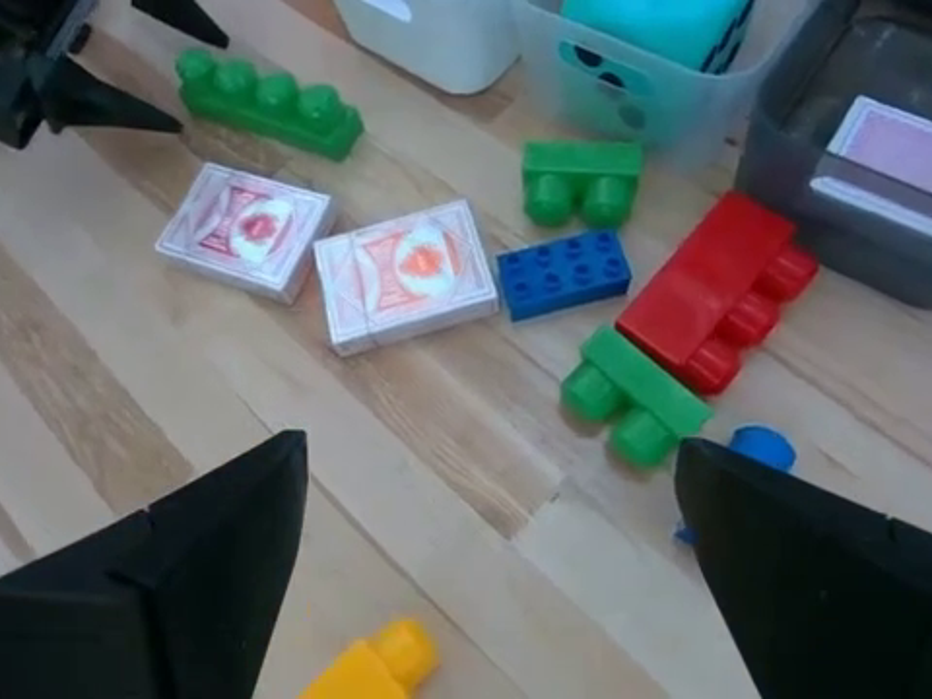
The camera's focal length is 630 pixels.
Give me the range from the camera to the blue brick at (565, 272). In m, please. Somewhere near 0.330 m.
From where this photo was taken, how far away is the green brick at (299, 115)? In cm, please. Close to 39.1 cm.
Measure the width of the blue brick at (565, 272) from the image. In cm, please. roughly 3.5 cm
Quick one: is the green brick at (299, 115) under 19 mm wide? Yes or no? No
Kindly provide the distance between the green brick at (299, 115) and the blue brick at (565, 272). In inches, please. Somewhere around 7.7 in.
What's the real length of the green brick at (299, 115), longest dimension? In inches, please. Somewhere around 5.0 in.
